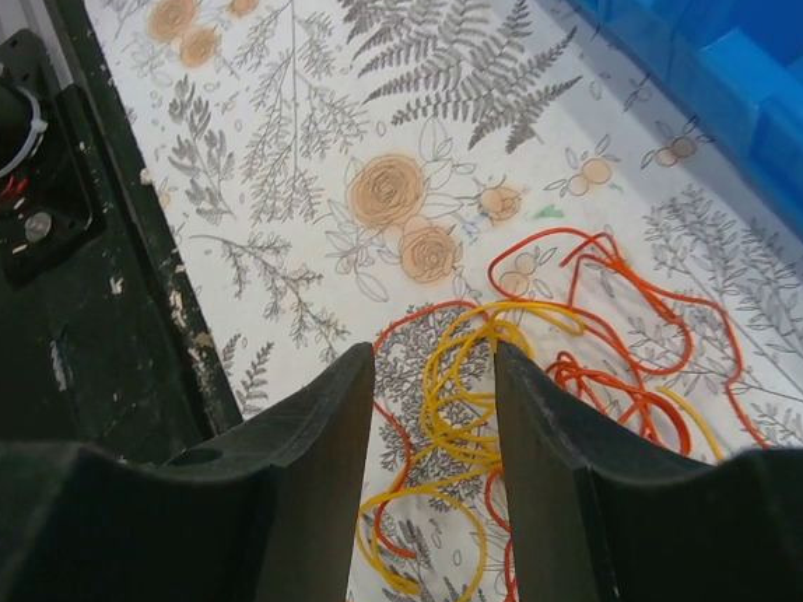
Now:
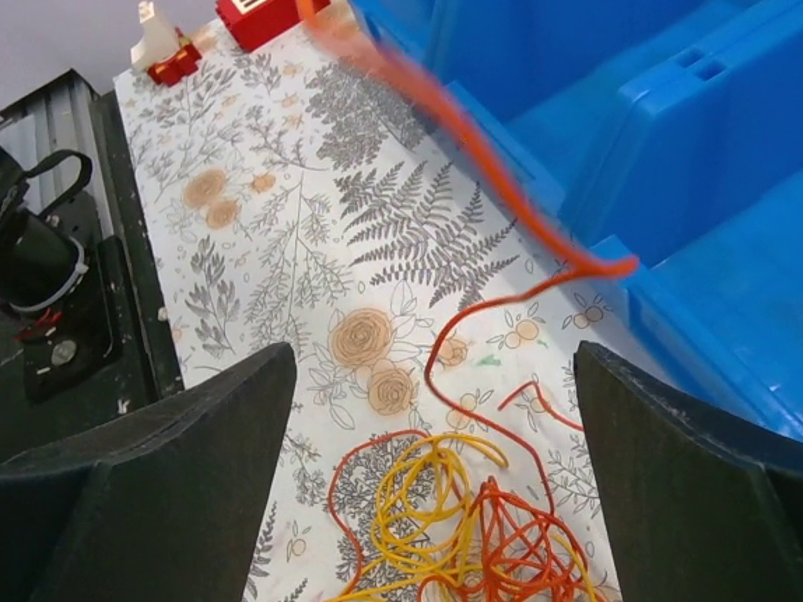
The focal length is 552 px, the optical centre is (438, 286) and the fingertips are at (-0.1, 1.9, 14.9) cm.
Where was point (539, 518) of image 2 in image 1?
[638, 398]
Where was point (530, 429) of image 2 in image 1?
[605, 293]
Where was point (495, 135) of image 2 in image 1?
out of view
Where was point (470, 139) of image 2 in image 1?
out of view
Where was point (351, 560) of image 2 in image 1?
[397, 448]
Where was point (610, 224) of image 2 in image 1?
[732, 13]
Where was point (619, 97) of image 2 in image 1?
out of view
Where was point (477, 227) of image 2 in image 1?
[524, 42]
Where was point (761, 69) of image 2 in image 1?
out of view
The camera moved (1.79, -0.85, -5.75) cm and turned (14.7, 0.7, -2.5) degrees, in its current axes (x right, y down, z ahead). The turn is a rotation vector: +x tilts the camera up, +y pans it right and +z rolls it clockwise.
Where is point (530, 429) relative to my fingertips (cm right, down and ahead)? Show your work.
Match in image 1: (605, 293)
Lens distortion: small
Without the rotation = (605, 293) rotated by (-14.7, -0.7, 2.5) degrees = (600, 446)
Parallax in x = 600 - 530 = 70 px
Pixels from centre = 600 - 438 = 162 px
Depth = (focal length * move right - pixels from centre * move ahead) / parallax = (552 * 1.79 - 162 * (-5.75)) / 70 = (988.08 - (-931.5)) / 70 = 1919.58 / 70 = 27.4 cm
Right of the camera = (x - centre x) * depth / focal length = (530 - 438) * 27.4 / 552 = 4.6 cm
Down from the camera = (y - centre y) * depth / focal length = (429 - 286) * 27.4 / 552 = 7.1 cm
Offset = (right, down, depth) - fingertips = (4.6, 7.1, 27.4) - (-0.1, 1.9, 14.9) = (4.7, 5.2, 12.5) cm
Would the fingertips close on that exact spot? no
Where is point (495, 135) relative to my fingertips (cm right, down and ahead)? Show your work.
Match in image 1: out of view, so can't triangulate
Depth by eye: about 30.7 cm
Right of the camera = (x - centre x) * depth / focal length = (495 - 438) * 30.7 / 552 = 3.2 cm
Down from the camera = (y - centre y) * depth / focal length = (135 - 286) * 30.7 / 552 = -8.4 cm
Offset = (right, down, depth) - fingertips = (3.2, -8.4, 30.7) - (-0.1, 1.9, 14.9) = (3.3, -10.3, 15.8) cm
Would the fingertips close on that exact spot? no
